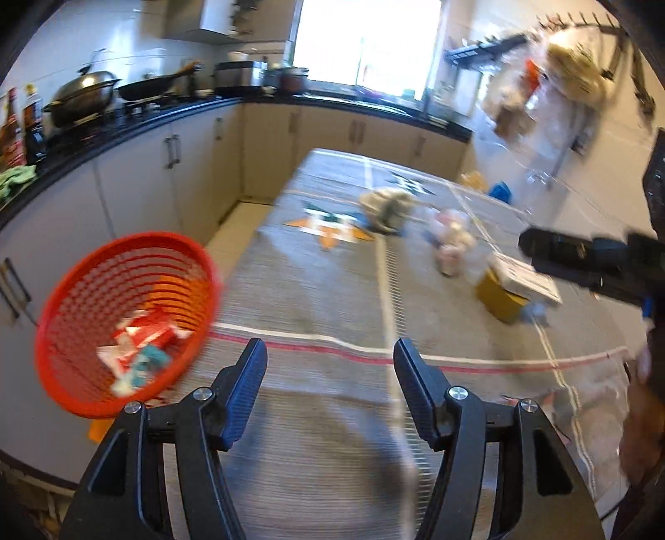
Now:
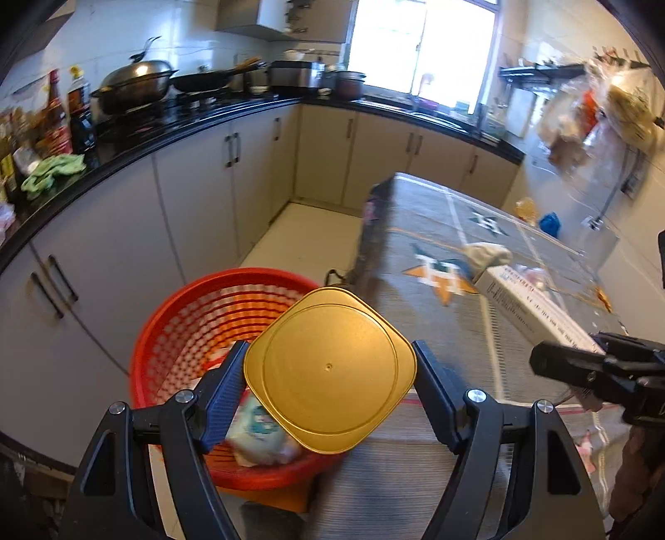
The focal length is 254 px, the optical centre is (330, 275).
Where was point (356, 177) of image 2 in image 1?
hidden
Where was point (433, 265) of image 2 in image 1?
[323, 217]
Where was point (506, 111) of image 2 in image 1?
[453, 93]
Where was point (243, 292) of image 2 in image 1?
[136, 257]
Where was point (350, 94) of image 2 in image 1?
[294, 90]
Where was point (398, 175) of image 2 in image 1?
[314, 150]
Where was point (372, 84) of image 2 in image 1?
[317, 79]
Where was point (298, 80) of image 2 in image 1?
[240, 79]
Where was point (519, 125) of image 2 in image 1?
[466, 105]
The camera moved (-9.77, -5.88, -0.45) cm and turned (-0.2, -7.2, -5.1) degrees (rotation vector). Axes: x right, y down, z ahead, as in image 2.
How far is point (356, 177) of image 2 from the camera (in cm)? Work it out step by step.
In image 1: hidden, so can't triangulate
Estimated depth ≈ 156.6 cm
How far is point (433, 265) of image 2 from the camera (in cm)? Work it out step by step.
In image 1: (323, 217)
Lens distortion: too large to triangulate
Estimated depth ≈ 31.3 cm
